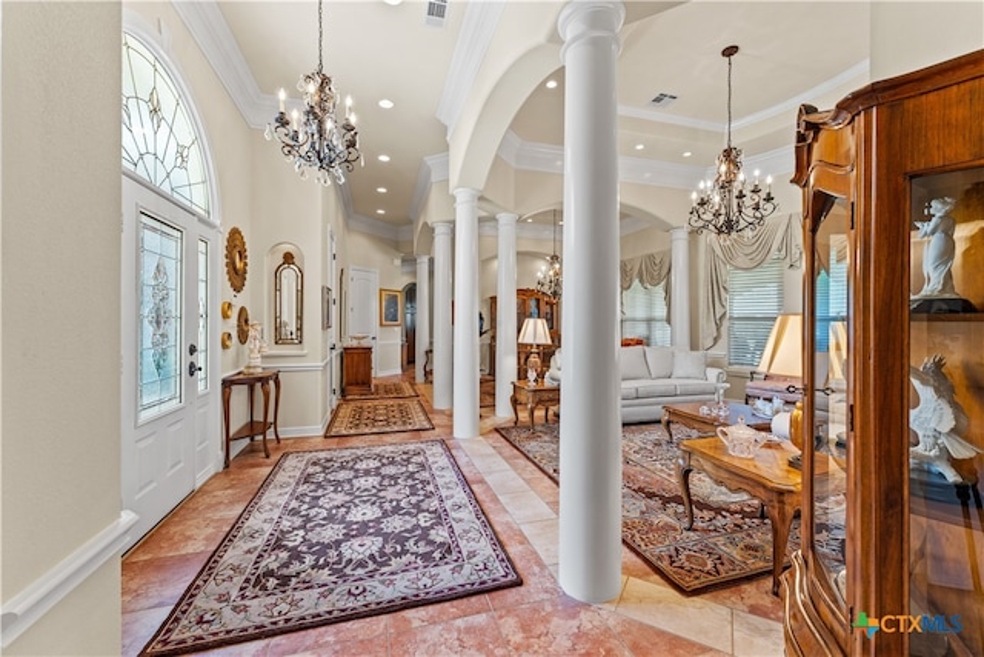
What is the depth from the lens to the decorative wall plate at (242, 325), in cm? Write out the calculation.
Edge pixels: (243, 306), (243, 345)
Physical size across the line of sight ≈ 39.4 cm
Apparent size = 345 − 306 = 39 px
Focal length ≈ 410 px
Depth = focal length × physical size ÷ apparent size = 410 × 39.4 ÷ 39 = 414.2 cm
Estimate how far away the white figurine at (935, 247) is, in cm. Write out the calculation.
Edge pixels: (935, 198), (935, 297)
Physical size across the line of sight ≈ 19.0 cm
Apparent size = 297 − 198 = 99 px
Depth = focal length × physical size ÷ apparent size = 410 × 19.0 ÷ 99 = 78.7 cm
